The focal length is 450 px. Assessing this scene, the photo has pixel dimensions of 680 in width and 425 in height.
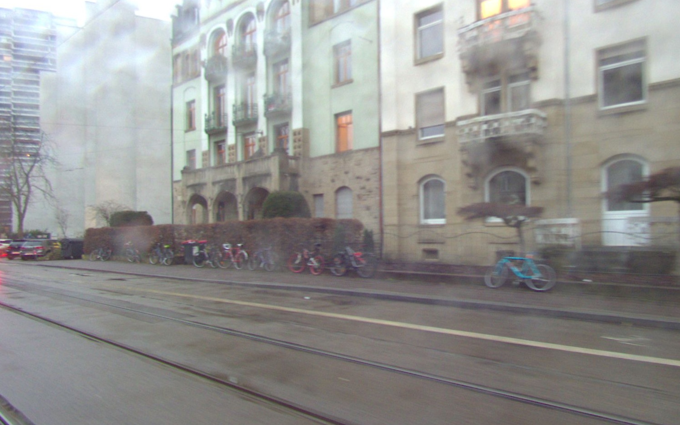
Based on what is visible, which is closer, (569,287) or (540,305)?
(540,305)

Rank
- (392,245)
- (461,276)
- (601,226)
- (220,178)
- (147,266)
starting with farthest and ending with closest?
1. (220,178)
2. (147,266)
3. (392,245)
4. (601,226)
5. (461,276)

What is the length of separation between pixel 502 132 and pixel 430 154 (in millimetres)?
3540

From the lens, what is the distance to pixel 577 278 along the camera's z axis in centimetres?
1054

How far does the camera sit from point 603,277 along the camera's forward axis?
10469 millimetres

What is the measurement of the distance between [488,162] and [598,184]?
12.9ft

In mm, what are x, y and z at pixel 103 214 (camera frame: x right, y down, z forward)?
(-20948, 232, 42078)

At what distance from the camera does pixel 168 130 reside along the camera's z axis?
40.6 m

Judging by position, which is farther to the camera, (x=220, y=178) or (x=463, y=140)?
(x=220, y=178)

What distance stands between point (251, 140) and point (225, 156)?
212 centimetres

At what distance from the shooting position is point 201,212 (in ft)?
105

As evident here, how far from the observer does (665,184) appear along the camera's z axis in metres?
9.62

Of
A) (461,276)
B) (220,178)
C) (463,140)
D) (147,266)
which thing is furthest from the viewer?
(220,178)

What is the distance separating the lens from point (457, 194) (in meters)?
18.4

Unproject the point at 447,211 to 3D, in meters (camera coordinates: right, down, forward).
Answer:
(4.48, -0.04, 18.71)

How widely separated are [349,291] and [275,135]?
16.6 m

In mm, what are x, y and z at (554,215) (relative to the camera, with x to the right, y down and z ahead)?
(7474, 94, 15326)

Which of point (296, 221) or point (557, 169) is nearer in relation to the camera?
point (557, 169)

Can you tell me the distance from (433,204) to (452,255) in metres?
2.58

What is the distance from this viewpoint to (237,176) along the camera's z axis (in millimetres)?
25508

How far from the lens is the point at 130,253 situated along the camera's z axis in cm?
2470

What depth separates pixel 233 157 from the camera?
28.5 metres

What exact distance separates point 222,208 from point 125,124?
22.5 metres
